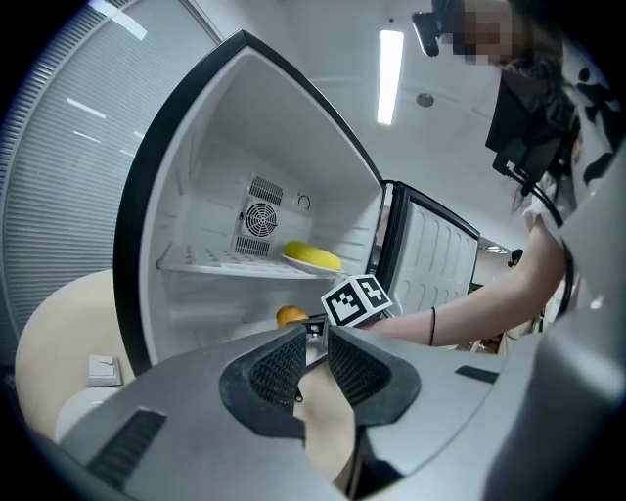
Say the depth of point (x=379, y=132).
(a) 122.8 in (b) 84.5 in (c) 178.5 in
b
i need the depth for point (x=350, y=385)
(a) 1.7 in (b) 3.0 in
b
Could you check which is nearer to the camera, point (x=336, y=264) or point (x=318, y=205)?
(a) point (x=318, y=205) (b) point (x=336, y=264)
b
